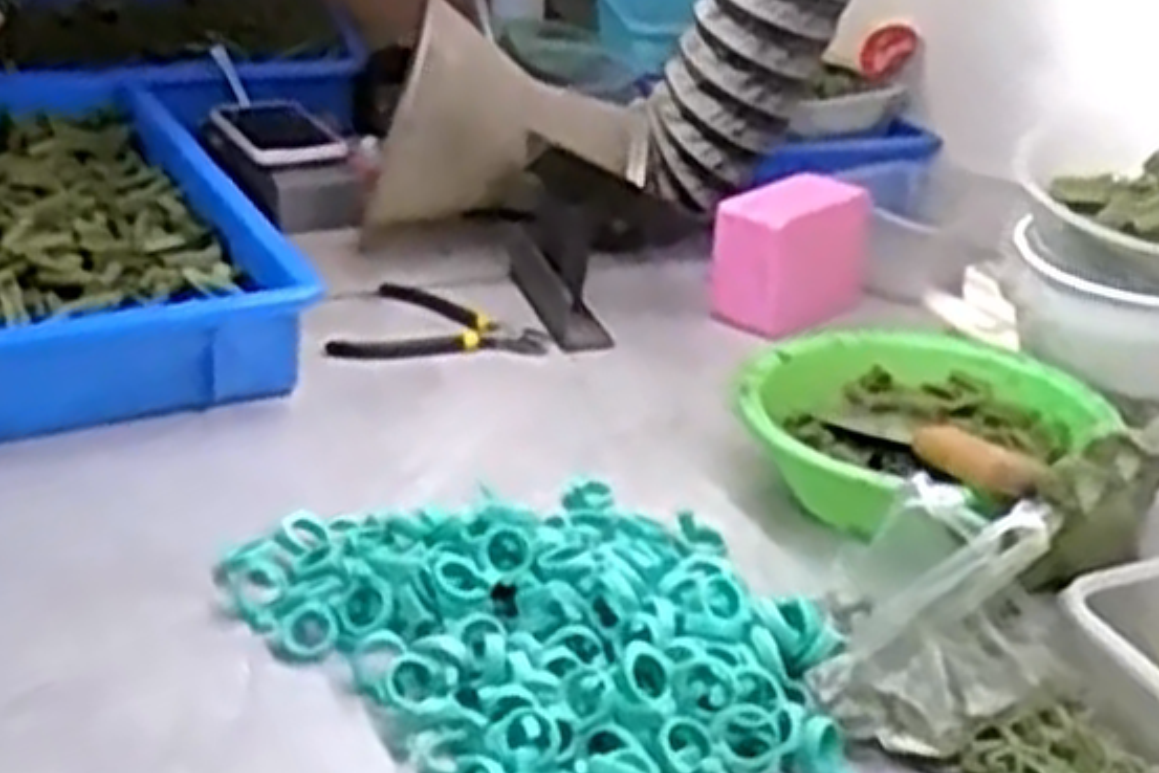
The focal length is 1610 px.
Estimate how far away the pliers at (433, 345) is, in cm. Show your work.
Edge pixels: (322, 344), (548, 344)
True size parallel to the image plane ≈ 15.8 cm
Size in pixels = 548 - 322 = 226 px
Depth = focal length · true size / size in pixels = 1610 · 15.8 / 226 = 112.6 cm
